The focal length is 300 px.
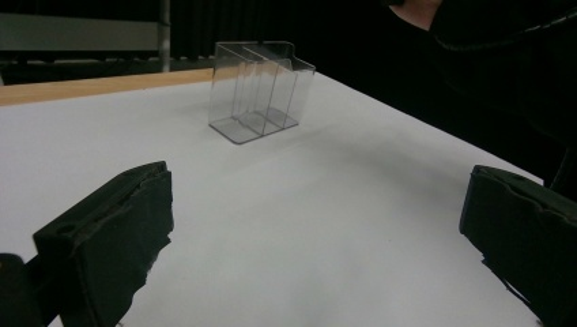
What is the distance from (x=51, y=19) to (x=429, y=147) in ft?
5.44

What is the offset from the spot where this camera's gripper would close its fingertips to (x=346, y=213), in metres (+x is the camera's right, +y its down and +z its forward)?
(0.048, 0.042, 0.184)

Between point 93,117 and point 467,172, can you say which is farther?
point 467,172

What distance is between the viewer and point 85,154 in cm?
27.7

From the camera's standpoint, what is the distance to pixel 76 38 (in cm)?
142.3

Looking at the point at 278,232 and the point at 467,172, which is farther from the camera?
the point at 467,172

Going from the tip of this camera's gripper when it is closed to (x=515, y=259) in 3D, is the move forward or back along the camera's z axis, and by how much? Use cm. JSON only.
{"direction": "back", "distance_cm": 4.4}

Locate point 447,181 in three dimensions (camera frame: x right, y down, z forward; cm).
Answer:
(21.7, 2.5, 40.3)

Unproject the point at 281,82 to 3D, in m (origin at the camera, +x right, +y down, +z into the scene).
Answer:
(-0.009, -0.097, 0.352)

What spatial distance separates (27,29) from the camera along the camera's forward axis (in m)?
1.27

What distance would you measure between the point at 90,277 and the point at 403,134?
20.21 inches

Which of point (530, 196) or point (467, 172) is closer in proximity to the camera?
point (530, 196)

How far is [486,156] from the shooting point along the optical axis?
1.699ft

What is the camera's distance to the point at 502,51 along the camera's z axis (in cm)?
26.4

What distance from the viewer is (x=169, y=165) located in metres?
0.29

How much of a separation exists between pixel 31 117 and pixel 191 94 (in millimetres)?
188

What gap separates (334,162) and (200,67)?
7.291ft

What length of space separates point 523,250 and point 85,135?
353mm

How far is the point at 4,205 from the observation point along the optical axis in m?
0.21

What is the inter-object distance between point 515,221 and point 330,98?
0.51 m

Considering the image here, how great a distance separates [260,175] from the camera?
31.6 centimetres

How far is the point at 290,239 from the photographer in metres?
0.25

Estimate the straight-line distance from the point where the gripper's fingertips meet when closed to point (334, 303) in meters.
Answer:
0.14

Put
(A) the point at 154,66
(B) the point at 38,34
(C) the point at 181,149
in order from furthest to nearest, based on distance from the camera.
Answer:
1. (A) the point at 154,66
2. (B) the point at 38,34
3. (C) the point at 181,149

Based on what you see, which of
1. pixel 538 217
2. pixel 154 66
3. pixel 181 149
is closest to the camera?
pixel 538 217

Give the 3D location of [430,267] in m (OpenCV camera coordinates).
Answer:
(0.127, 0.093, 0.263)

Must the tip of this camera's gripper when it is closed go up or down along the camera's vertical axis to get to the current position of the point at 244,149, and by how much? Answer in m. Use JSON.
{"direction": "up", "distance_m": 0.025}
